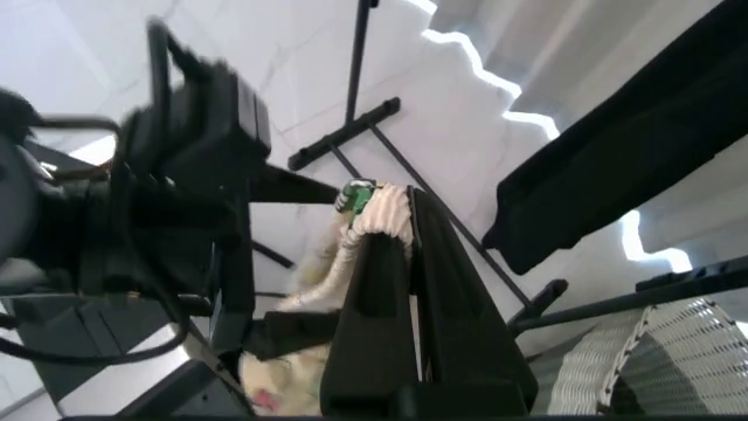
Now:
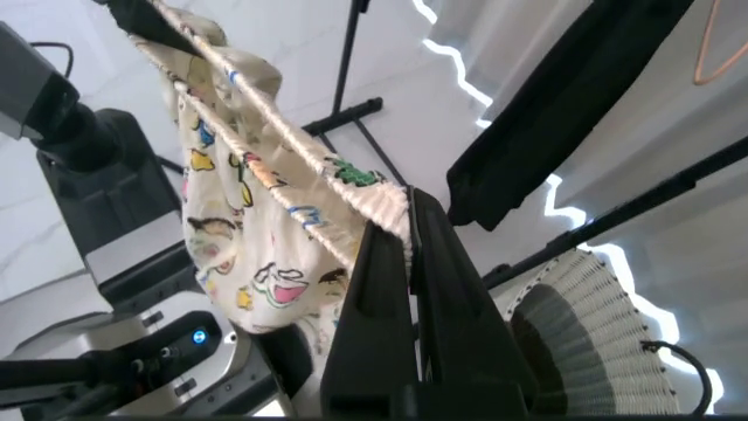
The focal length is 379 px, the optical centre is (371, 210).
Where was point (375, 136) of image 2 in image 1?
[396, 143]
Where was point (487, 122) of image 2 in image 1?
[518, 114]
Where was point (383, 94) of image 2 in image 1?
[400, 92]
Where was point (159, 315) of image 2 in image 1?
out of view
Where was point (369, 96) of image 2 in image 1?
[385, 97]
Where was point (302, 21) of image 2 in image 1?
[297, 17]
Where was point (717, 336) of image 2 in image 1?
out of view
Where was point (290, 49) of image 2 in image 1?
[288, 52]
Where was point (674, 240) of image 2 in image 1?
out of view
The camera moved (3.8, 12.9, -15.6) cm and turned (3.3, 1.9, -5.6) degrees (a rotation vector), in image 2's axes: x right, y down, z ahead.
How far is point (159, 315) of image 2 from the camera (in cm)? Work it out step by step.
Match in image 1: out of view, so can't triangulate
Depth ≈ 53.0 cm
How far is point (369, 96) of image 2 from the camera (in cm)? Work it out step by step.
Match in image 1: (385, 97)
Lens distortion: small
Corrected for the turn = (385, 97) rotated by (-3.3, -1.9, 5.6) degrees = (382, 122)
Shift in y = 122 - 96 = 26 px
Pixels from centre = 122 - 210 = -88 px
Depth = (focal length × move down - pixels from centre × move ahead) / shift = (379 × 12.9 - (-88) × (-15.6)) / 26 = (4889.1 - 1372.8) / 26 = 3516.3 / 26 = 135.2 cm
